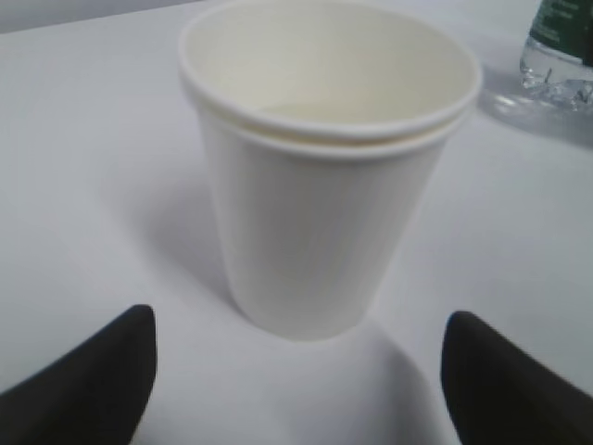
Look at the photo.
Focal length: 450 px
In terms of distance from the camera, does the spot at 551,269 exceed the spot at 248,306? Answer yes or no.
yes
How distant is the spot at 417,355 from the spot at 49,139, in inches?
7.4 in
Give the 3D distance separating the spot at 200,363 and the spot at 551,269. Answer in inches.
5.3 in
